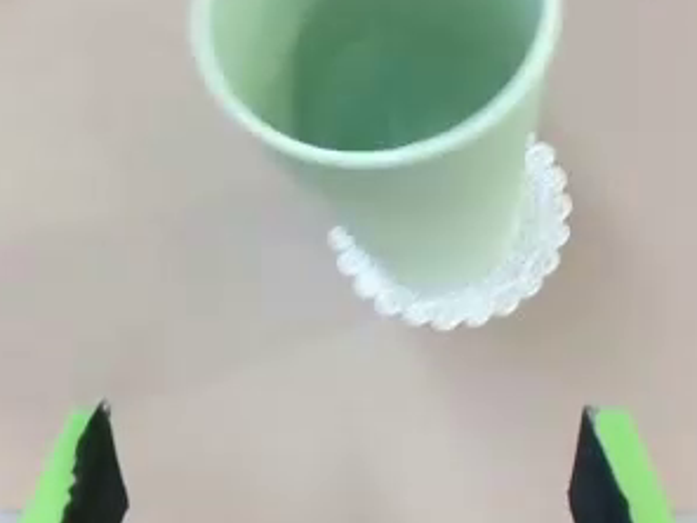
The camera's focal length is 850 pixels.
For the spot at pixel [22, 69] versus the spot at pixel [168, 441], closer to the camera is the spot at pixel [168, 441].
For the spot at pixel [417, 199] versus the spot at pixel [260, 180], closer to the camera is the spot at pixel [417, 199].
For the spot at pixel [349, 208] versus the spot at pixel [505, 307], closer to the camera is the spot at pixel [349, 208].
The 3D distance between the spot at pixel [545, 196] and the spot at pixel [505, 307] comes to 4.9 cm.
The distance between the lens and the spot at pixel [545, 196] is 33.8 cm.
